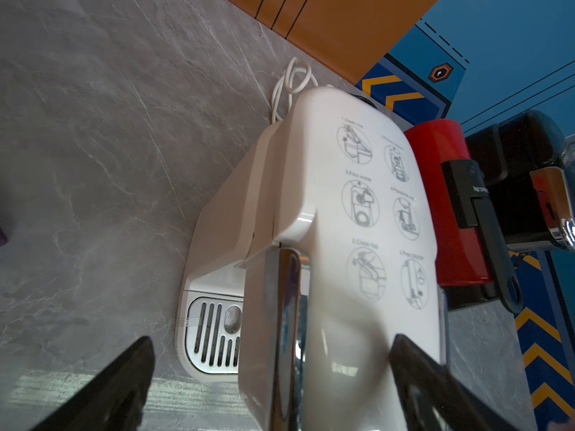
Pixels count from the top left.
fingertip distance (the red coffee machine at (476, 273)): 25.2 cm.
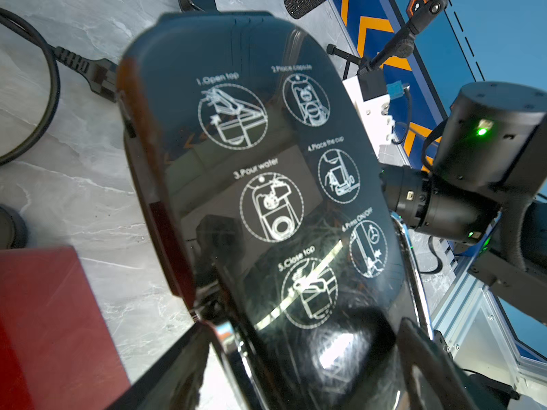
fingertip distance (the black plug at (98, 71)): 31.4 cm.
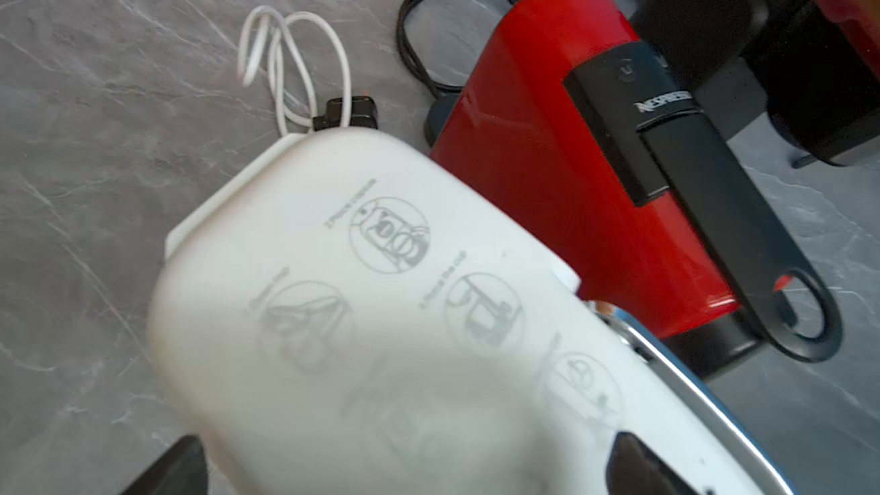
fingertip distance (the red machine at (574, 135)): 18.4 cm.
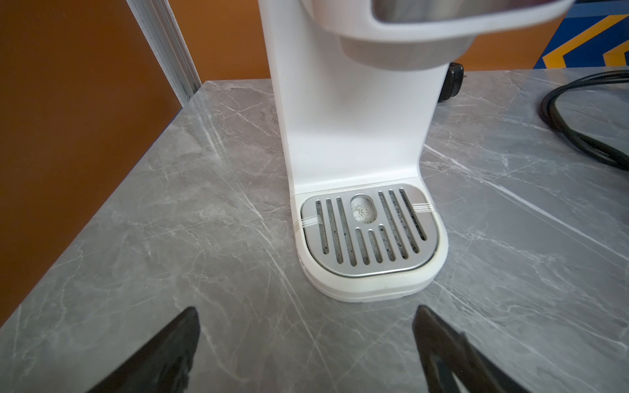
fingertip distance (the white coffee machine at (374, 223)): 9.5 cm.
